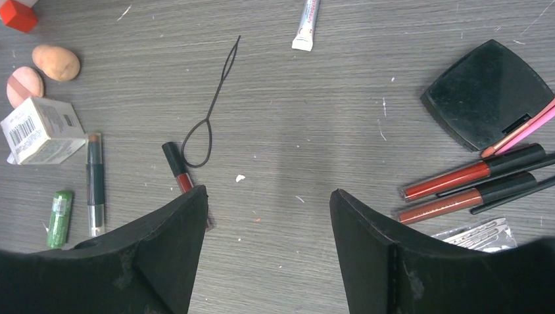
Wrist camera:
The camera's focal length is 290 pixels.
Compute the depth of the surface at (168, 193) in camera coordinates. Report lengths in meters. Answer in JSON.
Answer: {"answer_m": 0.313}
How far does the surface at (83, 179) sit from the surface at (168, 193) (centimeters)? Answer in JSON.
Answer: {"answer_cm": 12.4}
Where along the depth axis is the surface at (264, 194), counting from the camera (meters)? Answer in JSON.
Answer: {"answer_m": 0.284}
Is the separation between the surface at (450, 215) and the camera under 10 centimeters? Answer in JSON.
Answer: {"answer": false}
